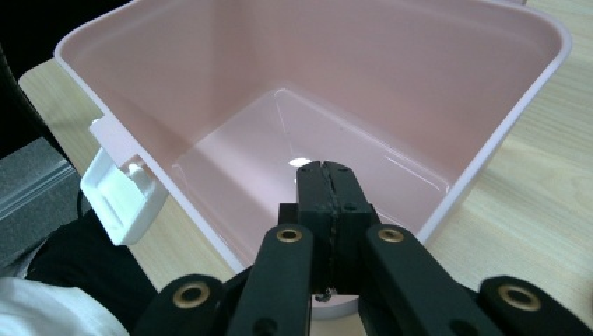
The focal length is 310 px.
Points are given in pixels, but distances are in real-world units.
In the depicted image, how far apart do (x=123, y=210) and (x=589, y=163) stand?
30.8cm

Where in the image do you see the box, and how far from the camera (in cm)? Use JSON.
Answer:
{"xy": [490, 84], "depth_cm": 16.0}

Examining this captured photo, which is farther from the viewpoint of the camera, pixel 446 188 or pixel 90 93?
pixel 446 188

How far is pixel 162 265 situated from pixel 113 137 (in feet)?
0.425

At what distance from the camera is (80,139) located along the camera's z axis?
313 mm

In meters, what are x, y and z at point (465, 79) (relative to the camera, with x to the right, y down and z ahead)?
(0.095, -0.049, 0.169)

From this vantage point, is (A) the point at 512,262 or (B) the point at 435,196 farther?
(B) the point at 435,196

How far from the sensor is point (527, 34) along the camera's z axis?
0.442 ft

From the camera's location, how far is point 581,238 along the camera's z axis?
194 mm

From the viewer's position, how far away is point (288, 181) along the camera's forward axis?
9.74 inches

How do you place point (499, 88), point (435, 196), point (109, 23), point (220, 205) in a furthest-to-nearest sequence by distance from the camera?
point (220, 205), point (435, 196), point (109, 23), point (499, 88)

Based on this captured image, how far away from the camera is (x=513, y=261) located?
0.191 m

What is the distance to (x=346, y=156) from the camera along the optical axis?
25.2cm

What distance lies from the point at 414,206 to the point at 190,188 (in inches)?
7.00

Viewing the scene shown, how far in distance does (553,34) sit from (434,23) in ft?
0.217

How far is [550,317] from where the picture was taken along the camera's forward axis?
49mm

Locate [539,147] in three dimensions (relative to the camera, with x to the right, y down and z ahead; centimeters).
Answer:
(19.1, -1.6, 23.7)

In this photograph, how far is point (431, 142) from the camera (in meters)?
0.217
